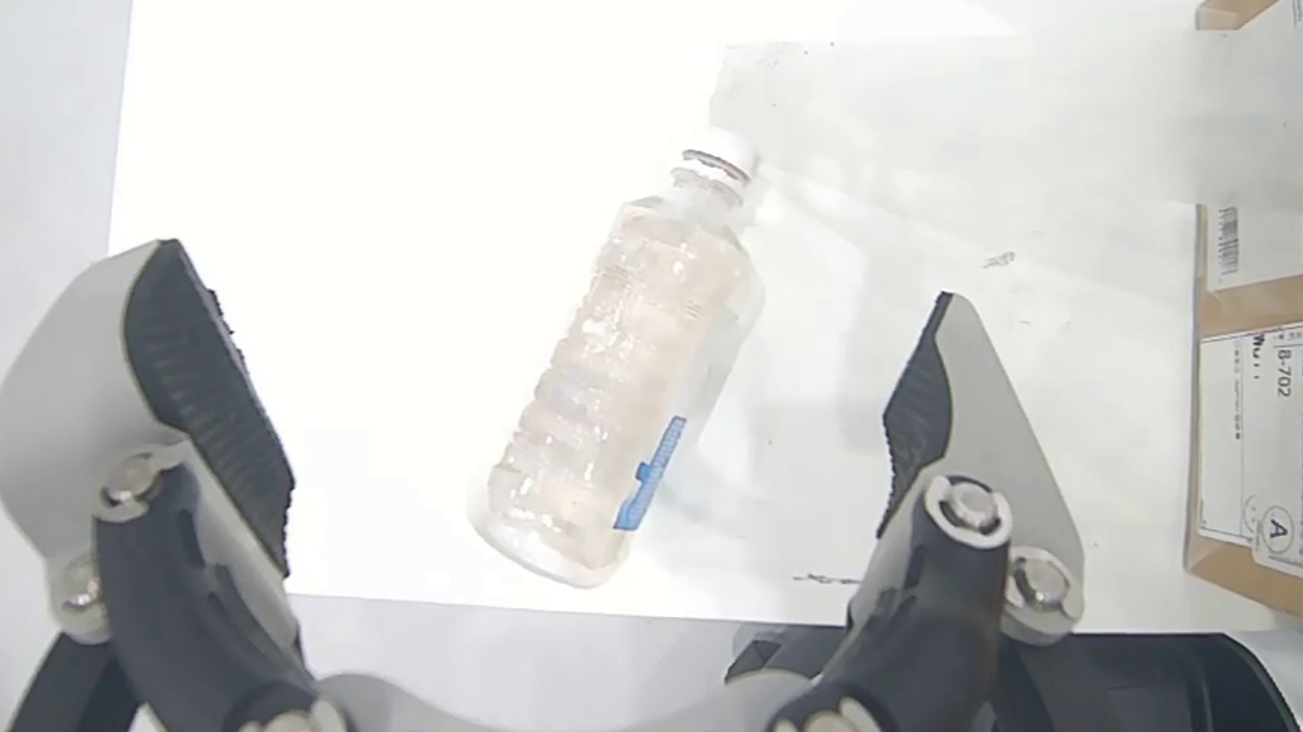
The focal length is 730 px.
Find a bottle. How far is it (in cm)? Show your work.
Location: (631, 382)
Edge pixels: (536, 571), (746, 144)
Apparent span = √((746 - 536)² + (571 - 144)²) = 476 px
Real span ≈ 18.0 cm
Depth = focal length × real span / apparent span = 730 × 18.0 / 476 = 27.6 cm
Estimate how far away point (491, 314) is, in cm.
33.6
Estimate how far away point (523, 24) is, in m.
0.353
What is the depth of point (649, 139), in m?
0.334
